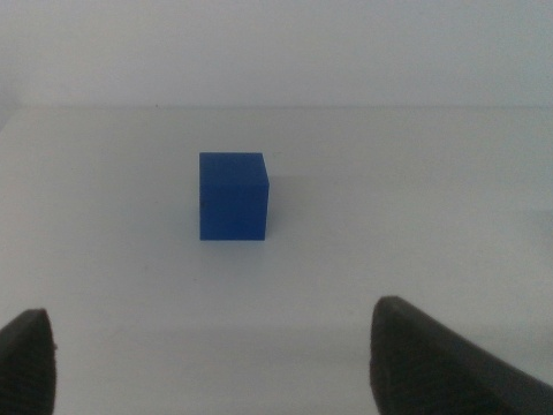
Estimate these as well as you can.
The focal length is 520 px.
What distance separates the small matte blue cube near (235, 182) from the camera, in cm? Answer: 37.0 cm, roughly.
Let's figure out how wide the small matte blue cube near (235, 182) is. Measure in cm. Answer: Just about 4.8 cm.
